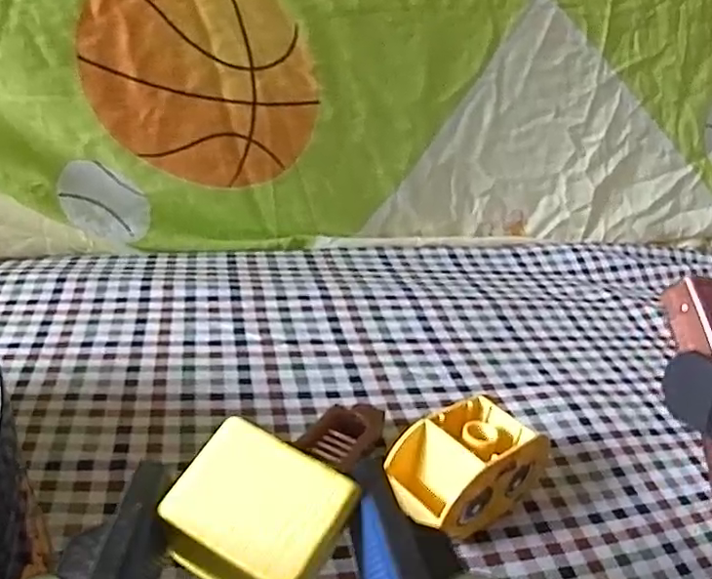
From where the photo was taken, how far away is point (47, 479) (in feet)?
0.663

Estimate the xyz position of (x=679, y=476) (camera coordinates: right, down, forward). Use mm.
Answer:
(163, 87, 254)

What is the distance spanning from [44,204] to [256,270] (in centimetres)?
15.4

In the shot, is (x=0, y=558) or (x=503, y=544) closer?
(x=0, y=558)

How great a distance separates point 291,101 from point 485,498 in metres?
0.274

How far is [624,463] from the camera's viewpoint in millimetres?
258

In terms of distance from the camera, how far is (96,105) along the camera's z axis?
0.329 meters

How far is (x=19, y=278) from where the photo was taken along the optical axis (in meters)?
0.342

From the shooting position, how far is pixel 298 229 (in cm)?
43.3

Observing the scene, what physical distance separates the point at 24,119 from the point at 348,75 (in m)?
0.211

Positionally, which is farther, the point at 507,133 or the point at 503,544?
the point at 507,133

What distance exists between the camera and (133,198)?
38.1cm

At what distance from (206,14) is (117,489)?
27.3 centimetres

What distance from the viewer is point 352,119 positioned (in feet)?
1.291

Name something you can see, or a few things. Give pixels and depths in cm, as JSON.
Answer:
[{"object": "checked tablecloth", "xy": [276, 345], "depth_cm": 31.9}, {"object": "orange-yellow toy block", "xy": [466, 467], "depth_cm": 18.9}, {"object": "basketball-print sheet", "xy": [198, 71], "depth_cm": 34.1}, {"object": "brown comb", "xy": [344, 433], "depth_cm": 24.7}, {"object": "yellow block", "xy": [261, 516], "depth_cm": 9.8}]

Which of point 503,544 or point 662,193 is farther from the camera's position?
point 662,193

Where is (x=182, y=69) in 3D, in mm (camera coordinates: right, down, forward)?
(-102, -136, 337)

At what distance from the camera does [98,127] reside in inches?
13.34
